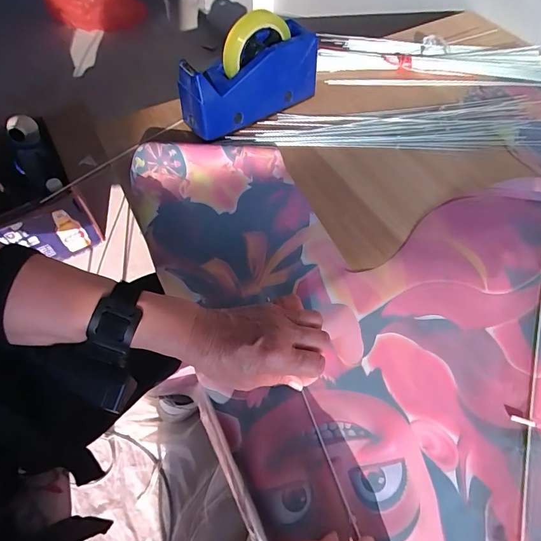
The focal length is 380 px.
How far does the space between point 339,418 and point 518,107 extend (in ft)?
1.788

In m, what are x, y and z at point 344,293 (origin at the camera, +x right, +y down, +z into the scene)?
(0.081, 0.025, 0.417)

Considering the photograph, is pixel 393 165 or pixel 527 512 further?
pixel 393 165

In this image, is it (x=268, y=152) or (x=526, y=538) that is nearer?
(x=526, y=538)

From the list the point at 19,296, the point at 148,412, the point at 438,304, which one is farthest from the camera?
the point at 148,412

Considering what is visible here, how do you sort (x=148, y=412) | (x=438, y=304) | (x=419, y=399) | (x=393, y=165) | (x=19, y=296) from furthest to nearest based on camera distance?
(x=148, y=412)
(x=393, y=165)
(x=438, y=304)
(x=419, y=399)
(x=19, y=296)

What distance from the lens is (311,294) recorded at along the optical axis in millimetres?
414

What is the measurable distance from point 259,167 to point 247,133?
0.071 m

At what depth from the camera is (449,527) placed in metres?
0.307

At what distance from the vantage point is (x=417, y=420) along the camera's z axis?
348 millimetres

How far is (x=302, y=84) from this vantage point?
555 millimetres

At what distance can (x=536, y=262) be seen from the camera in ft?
1.352

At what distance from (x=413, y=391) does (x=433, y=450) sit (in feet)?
0.166

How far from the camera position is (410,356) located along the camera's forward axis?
0.378 meters

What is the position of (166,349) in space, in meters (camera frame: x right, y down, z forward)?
(-0.088, 0.066, 0.324)

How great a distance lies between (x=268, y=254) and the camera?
44.2 centimetres

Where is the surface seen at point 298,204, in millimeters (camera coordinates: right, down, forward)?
(36, -84, 484)

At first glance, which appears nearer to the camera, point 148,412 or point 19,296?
point 19,296

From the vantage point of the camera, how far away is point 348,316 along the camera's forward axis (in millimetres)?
403

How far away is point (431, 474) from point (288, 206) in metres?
0.318

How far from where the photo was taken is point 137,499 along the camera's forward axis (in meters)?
0.762

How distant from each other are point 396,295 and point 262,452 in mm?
209

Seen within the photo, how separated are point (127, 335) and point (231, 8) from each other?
1.628 metres
